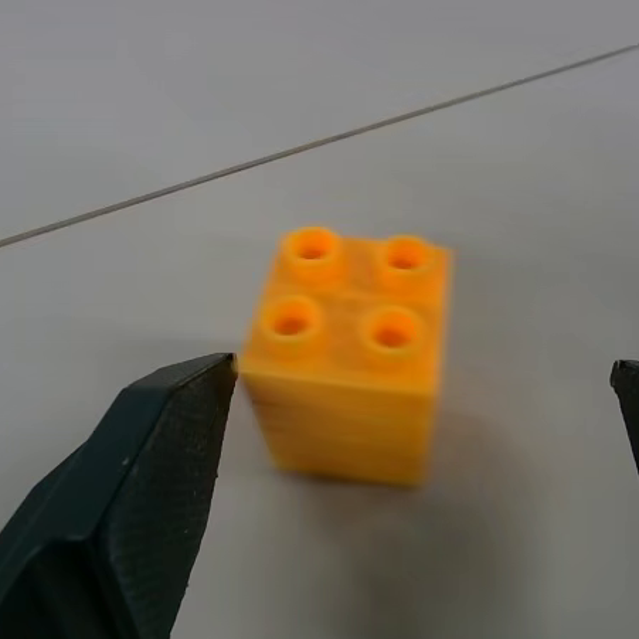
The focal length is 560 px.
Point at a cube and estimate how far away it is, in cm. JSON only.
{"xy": [353, 354], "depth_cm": 9.3}
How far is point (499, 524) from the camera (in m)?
0.105
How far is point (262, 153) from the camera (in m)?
0.177
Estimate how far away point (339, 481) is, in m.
0.112
